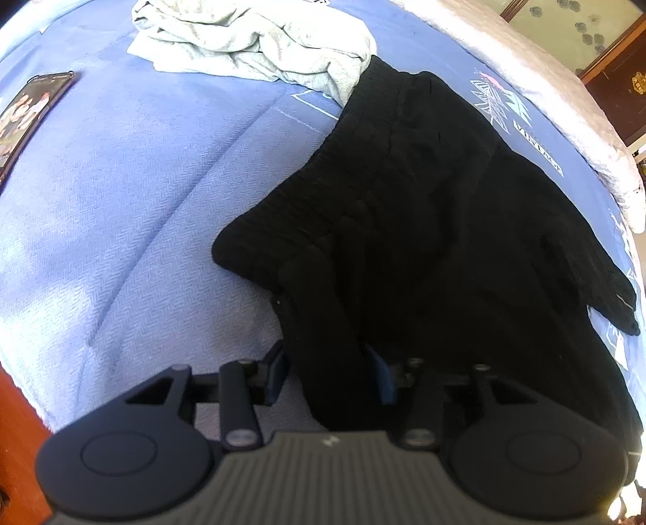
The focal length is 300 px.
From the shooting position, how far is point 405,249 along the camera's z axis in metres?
0.187

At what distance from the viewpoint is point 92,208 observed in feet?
0.440

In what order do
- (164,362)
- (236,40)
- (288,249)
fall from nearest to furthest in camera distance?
1. (164,362)
2. (288,249)
3. (236,40)

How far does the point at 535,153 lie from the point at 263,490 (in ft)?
1.915

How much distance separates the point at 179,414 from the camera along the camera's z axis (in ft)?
0.212

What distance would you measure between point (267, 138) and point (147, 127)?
0.091 metres

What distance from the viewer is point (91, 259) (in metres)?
0.126

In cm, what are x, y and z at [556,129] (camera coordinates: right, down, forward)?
(60.9, -40.0, 55.8)

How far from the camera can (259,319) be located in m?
0.149

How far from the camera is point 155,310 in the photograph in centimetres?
13.2

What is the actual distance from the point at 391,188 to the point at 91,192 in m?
0.201

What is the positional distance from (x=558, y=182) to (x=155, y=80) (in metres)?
0.610

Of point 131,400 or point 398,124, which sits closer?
point 131,400

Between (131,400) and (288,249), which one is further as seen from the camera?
(288,249)

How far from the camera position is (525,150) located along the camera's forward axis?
38.7 cm

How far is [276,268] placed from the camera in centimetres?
14.9

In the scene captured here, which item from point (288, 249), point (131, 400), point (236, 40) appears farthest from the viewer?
point (236, 40)

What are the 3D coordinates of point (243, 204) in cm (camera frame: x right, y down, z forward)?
(-5.2, -4.5, 17.2)

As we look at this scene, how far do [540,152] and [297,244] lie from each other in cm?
53.5

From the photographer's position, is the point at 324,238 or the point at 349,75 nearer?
the point at 324,238

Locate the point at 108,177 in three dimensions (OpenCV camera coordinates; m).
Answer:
(-0.140, -0.064, 0.144)

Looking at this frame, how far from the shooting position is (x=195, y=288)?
0.473 ft

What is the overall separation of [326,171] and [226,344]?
0.402 ft
